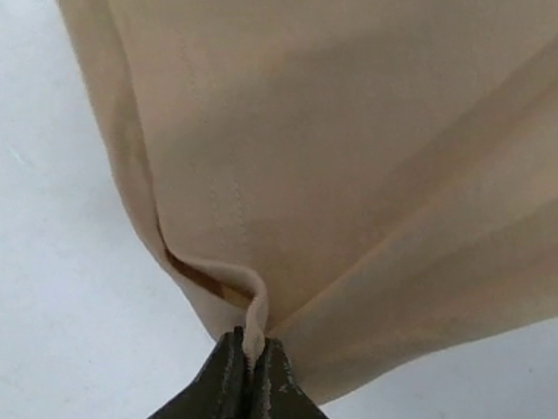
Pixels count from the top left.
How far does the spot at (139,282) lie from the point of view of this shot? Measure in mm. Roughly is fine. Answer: approx. 205 mm
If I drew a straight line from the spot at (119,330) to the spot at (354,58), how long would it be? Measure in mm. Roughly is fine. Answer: approx. 121 mm
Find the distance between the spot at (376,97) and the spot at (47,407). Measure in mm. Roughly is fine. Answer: approx. 165 mm
